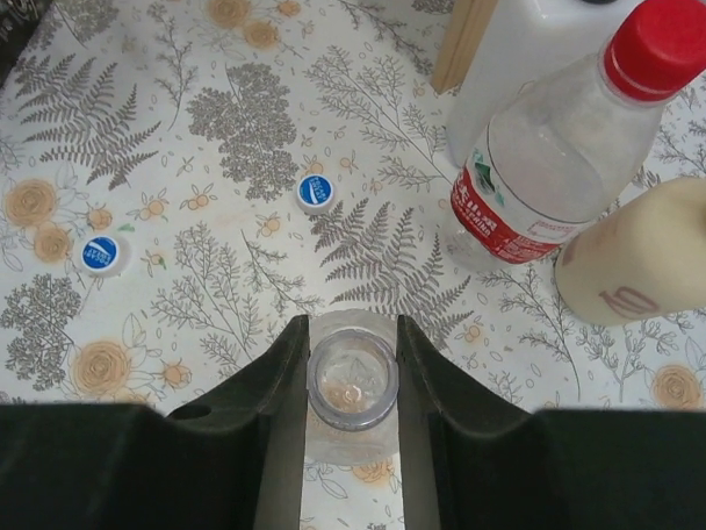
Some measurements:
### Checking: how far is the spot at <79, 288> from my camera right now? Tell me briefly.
34.6 centimetres from the camera.

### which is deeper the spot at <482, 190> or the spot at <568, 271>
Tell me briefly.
The spot at <568, 271>, by depth.

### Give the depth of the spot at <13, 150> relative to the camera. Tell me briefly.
37.3 centimetres.

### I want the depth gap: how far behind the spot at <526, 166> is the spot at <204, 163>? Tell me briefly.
Estimated 15.3 centimetres.

